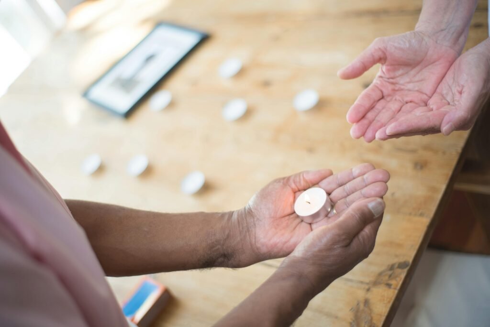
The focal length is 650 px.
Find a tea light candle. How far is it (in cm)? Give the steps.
Position in the image: (312, 205)
Endpoints: (297, 214), (328, 196)
Size in the image = sqrt((328 - 297)^2 + (214 - 196)^2) = 36 px
Actual size ≈ 3.8 cm
Distance from the camera = focal length * actual size / size in the image = 650 * 3.8 / 36 = 68.6 cm
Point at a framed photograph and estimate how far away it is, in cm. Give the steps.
Position in the image: (143, 67)
Endpoints: (97, 104), (192, 29)
Size in the image = sqrt((192 - 97)^2 + (104 - 29)^2) = 121 px
Actual size ≈ 19.7 cm
Distance from the camera = focal length * actual size / size in the image = 650 * 19.7 / 121 = 105.8 cm
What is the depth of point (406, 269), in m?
0.65
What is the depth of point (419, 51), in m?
0.76
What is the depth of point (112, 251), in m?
0.72
